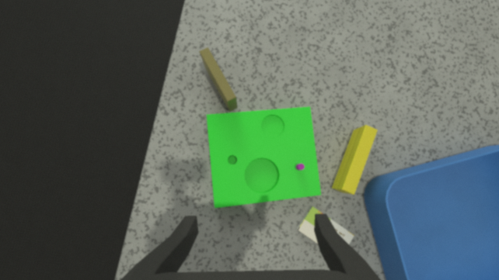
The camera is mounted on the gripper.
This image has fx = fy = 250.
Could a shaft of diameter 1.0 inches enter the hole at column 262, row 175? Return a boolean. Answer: true
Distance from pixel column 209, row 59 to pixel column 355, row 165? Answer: 9.5 inches
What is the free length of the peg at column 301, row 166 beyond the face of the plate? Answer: 0.6 inches
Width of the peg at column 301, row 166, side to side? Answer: 0.4 inches
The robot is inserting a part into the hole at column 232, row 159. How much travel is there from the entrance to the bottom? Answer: 0.5 inches
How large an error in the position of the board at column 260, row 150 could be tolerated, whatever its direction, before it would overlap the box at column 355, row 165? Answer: 0.9 inches
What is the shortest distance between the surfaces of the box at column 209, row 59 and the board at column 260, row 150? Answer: 0.2 inches
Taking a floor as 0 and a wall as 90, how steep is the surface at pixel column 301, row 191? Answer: 0 deg
